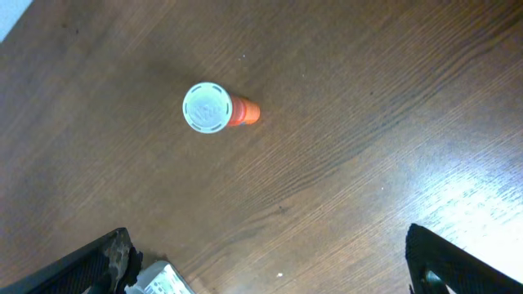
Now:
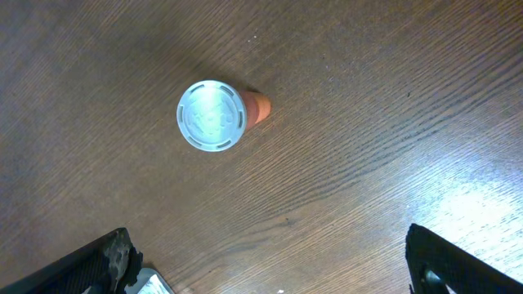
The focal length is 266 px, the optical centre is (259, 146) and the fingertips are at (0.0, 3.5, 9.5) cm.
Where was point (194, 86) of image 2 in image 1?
[193, 87]
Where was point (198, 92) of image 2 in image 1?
[197, 91]
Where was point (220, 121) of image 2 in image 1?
[213, 110]
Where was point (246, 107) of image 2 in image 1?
[231, 100]
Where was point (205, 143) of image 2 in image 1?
[203, 126]
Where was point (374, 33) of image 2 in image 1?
[339, 46]
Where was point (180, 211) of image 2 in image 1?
[189, 207]
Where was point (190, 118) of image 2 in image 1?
[192, 109]
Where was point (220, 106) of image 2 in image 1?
[212, 100]
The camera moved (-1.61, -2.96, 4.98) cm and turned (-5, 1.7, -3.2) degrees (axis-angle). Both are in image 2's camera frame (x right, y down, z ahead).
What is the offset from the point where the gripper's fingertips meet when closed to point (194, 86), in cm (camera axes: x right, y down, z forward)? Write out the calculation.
In image 1: (193, 87)
Lens distortion: small
With the camera's turn undone = (193, 87) rotated by (5, -1.7, 3.2) degrees = (187, 58)
Disparity in y = 58 - 86 = -28 px
Pixels from centre = 58 - 146 = -88 px
Depth = (focal length · move down - pixels from centre · move ahead) / disparity = (266 · (-2.96) - (-88) · 4.98) / (-28) = (-787.36 - (-438.24)) / (-28) = -349.12 / (-28) = 12.5 cm
Right of the camera = (x - centre x) · depth / focal length = (194 - 259) · 12.5 / 266 = -3.1 cm
Down from the camera = (y - centre y) · depth / focal length = (86 - 146) · 12.5 / 266 = -2.8 cm
From the fingertips = (right, down, depth) - fingertips = (-3.1, -2.8, 12.5) - (0.0, 3.5, 9.5) = (-3.1, -6.3, 3.0) cm
If I closed now, would that point be between the fingertips? no
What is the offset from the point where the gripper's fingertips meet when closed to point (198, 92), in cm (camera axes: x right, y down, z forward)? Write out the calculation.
In image 1: (197, 91)
Lens distortion: small
With the camera's turn undone = (197, 91) rotated by (5, -1.7, 3.2) degrees = (191, 62)
Disparity in y = 62 - 92 = -30 px
Pixels from centre = 62 - 146 = -84 px
Depth = (focal length · move down - pixels from centre · move ahead) / disparity = (266 · (-2.96) - (-84) · 4.98) / (-30) = (-787.36 - (-418.32)) / (-30) = -369.04 / (-30) = 12.3 cm
Right of the camera = (x - centre x) · depth / focal length = (198 - 259) · 12.3 / 266 = -2.8 cm
Down from the camera = (y - centre y) · depth / focal length = (92 - 146) · 12.3 / 266 = -2.5 cm
From the fingertips = (right, down, depth) - fingertips = (-2.8, -2.5, 12.3) - (0.0, 3.5, 9.5) = (-2.8, -6.0, 2.8) cm
If I closed now, would that point be between the fingertips? no
